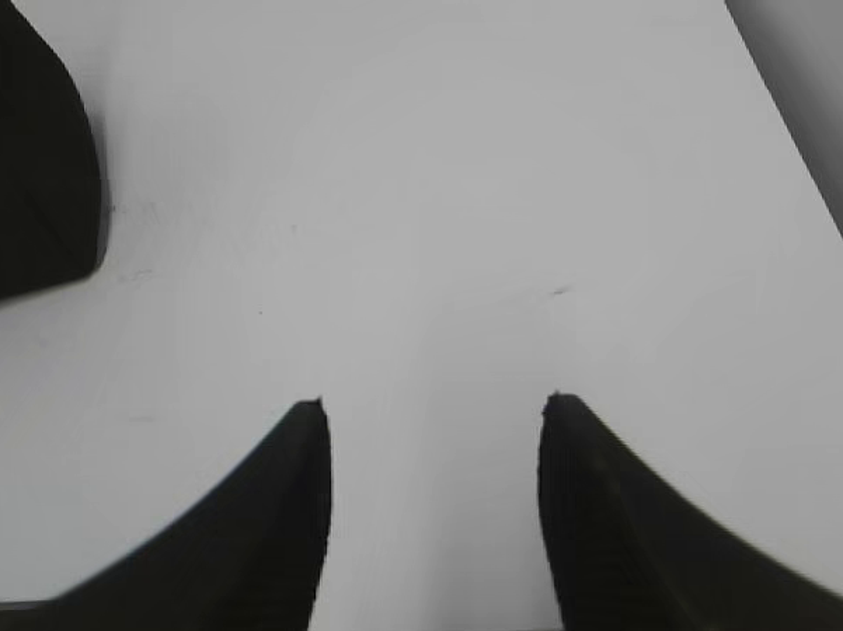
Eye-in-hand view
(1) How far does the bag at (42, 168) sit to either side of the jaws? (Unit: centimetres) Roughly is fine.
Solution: 20 cm to the left
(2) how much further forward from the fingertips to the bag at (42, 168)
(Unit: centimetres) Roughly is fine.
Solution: 27 cm
